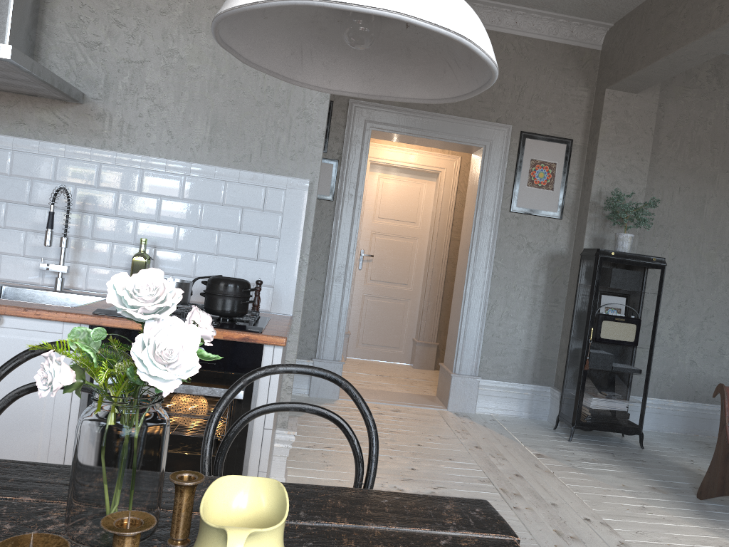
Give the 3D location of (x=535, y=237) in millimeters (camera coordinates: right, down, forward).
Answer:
(1206, -301, 5282)

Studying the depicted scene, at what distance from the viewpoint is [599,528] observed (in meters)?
3.11

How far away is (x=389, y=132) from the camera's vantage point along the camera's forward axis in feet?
16.7

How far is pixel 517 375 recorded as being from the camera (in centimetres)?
531

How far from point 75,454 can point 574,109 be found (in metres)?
5.06

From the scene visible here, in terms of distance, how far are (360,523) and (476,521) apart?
23 cm

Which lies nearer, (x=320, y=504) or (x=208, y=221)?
(x=320, y=504)

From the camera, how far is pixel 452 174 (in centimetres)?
699

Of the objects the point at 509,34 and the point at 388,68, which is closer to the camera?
the point at 388,68

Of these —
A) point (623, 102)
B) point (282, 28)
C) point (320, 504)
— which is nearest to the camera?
point (282, 28)

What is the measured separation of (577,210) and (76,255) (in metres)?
3.89

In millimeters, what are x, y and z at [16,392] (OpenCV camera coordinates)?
(-820, 260, 1376)

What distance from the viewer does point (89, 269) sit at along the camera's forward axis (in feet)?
9.63

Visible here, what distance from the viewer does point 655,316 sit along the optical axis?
188 inches

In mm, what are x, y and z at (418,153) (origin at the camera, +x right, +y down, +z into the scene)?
(292, -1319, 6936)

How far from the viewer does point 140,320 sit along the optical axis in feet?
2.82

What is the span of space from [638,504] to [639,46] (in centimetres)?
317

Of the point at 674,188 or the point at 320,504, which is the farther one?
the point at 674,188

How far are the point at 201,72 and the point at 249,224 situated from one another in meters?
0.76

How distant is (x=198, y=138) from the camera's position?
9.88 feet

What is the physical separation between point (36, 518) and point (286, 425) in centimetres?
218

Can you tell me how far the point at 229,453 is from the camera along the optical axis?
2.35m

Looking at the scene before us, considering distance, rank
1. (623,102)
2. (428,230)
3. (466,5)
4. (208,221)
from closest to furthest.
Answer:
(466,5)
(208,221)
(623,102)
(428,230)
